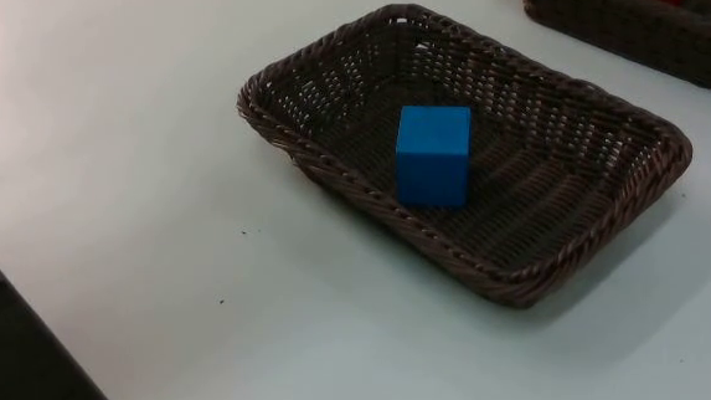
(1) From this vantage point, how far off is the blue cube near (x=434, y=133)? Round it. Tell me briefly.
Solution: Approximately 0.52 meters.
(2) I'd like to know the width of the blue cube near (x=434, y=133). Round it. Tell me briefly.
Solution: Something like 0.05 meters.
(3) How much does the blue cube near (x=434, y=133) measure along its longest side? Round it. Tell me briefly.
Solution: Roughly 0.07 meters at its longest.
